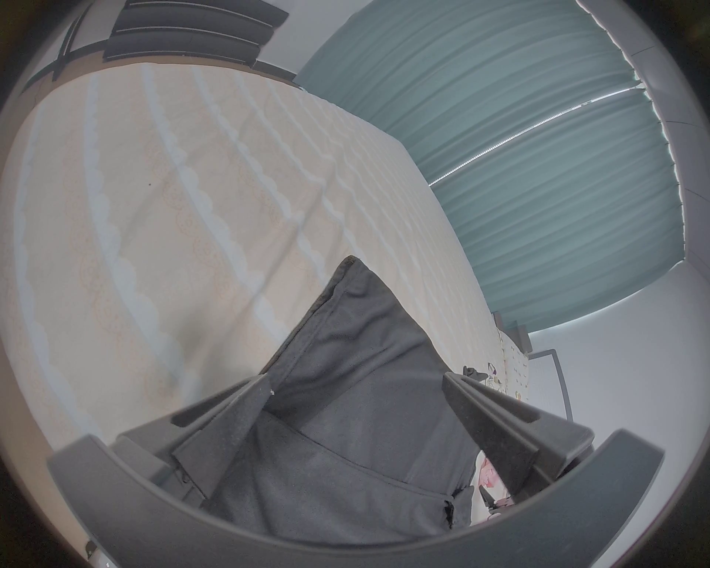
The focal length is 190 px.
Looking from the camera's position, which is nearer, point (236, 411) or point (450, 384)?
point (236, 411)

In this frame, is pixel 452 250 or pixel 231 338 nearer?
pixel 231 338

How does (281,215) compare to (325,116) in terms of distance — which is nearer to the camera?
(281,215)

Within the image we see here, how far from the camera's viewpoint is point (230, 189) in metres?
0.149

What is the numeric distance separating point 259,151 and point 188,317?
20.4cm

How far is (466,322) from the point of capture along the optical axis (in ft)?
1.920

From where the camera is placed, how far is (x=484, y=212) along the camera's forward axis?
1264 mm

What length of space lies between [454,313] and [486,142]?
139.4 cm

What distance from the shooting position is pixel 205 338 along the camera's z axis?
104 mm

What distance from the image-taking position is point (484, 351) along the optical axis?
69.0 centimetres

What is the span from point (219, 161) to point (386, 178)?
446 mm

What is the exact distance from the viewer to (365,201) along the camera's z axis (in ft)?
1.091

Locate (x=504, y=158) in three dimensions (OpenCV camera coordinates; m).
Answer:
(1.078, -0.903, 1.002)

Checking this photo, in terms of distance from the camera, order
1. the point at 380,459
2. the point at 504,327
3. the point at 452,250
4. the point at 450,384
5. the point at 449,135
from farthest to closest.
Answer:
the point at 504,327
the point at 449,135
the point at 452,250
the point at 380,459
the point at 450,384

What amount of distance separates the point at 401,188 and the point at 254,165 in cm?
48.5

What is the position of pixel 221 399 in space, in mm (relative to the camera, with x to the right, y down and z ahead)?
(-55, 48, 63)

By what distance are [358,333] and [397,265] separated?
6.73 inches

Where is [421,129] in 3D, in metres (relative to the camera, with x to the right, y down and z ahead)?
(0.514, -1.193, 1.190)

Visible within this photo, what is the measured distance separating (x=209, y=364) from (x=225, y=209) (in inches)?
4.92

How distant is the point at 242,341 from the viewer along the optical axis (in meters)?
0.122

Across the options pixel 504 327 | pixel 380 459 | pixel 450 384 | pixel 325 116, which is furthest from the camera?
pixel 504 327

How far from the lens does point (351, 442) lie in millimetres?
149

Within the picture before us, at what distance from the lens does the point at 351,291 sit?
217 millimetres
